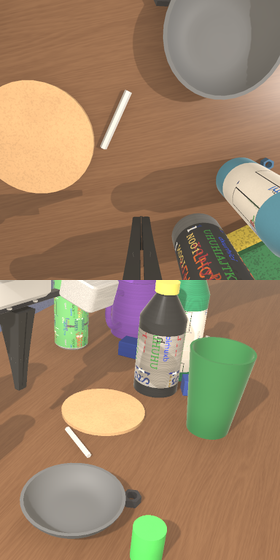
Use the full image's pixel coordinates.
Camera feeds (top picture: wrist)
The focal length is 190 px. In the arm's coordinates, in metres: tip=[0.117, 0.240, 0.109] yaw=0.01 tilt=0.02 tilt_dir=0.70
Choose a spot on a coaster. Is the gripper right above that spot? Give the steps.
Coaster: pixel (42, 137)
Going straight down, the gripper lands at: (139, 182)
Error right in the picture ~ -0.086 m
Error up in the picture ~ 0.048 m
Picture right, in the arm's axes = (cos(yaw), sin(yaw)) = (cos(0.01), sin(0.01)) = (1.000, 0.010)
Picture up, in the arm's axes = (-sin(yaw), cos(yaw)) = (-0.010, 1.000)
Move = error right * picture right + error up * picture up = -0.086 * (1.000, 0.010) + 0.048 * (-0.010, 1.000) = (-0.086, 0.047) m
New position = tip + move = (0.117, 0.240) + (-0.086, 0.047) = (0.031, 0.287) m
Length of the move = sqrt((-0.086)**2 + 0.047**2) = 0.098 m
Lined up (within 0.02 m)? 0.098 >= 0.02, so no
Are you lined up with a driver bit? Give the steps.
Driver bit: pixel (115, 119)
Going straight down, the gripper lands at: (139, 182)
Error right in the picture ~ -0.020 m
Error up in the picture ~ 0.063 m
Picture right, in the arm's axes = (cos(yaw), sin(yaw)) = (cos(0.01), sin(0.01)) = (1.000, 0.010)
Picture up, in the arm's axes = (-sin(yaw), cos(yaw)) = (-0.010, 1.000)
Move = error right * picture right + error up * picture up = -0.020 * (1.000, 0.010) + 0.063 * (-0.010, 1.000) = (-0.021, 0.063) m
New position = tip + move = (0.117, 0.240) + (-0.021, 0.063) = (0.096, 0.303) m
Length of the move = sqrt((-0.021)**2 + 0.063**2) = 0.066 m
Lined up (within 0.02 m)? 0.066 >= 0.02, so no
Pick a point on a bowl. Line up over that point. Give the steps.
Bowl: pixel (222, 44)
Going straight down, the gripper lands at: (139, 182)
Error right in the picture ~ 0.069 m
Error up in the picture ~ 0.122 m
Picture right, in the arm's axes = (cos(yaw), sin(yaw)) = (cos(0.01), sin(0.01)) = (1.000, 0.010)
Picture up, in the arm's axes = (-sin(yaw), cos(yaw)) = (-0.010, 1.000)
Move = error right * picture right + error up * picture up = 0.069 * (1.000, 0.010) + 0.122 * (-0.010, 1.000) = (0.068, 0.123) m
New position = tip + move = (0.117, 0.240) + (0.068, 0.123) = (0.185, 0.363) m
Length of the move = sqrt(0.068**2 + 0.123**2) = 0.141 m
Lined up already (within 0.02 m)? 0.141 >= 0.02, so no
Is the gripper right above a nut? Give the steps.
Nut: pixel (269, 164)
Going straight down, the gripper lands at: (139, 182)
Error right in the picture ~ 0.124 m
Error up in the picture ~ 0.016 m
Picture right, in the arm's axes = (cos(yaw), sin(yaw)) = (cos(0.01), sin(0.01)) = (1.000, 0.010)
Picture up, in the arm's axes = (-sin(yaw), cos(yaw)) = (-0.010, 1.000)
Move = error right * picture right + error up * picture up = 0.124 * (1.000, 0.010) + 0.016 * (-0.010, 1.000) = (0.124, 0.017) m
New position = tip + move = (0.117, 0.240) + (0.124, 0.017) = (0.241, 0.257) m
Length of the move = sqrt(0.124**2 + 0.017**2) = 0.125 m
Lined up (within 0.02 m)? 0.125 >= 0.02, so no
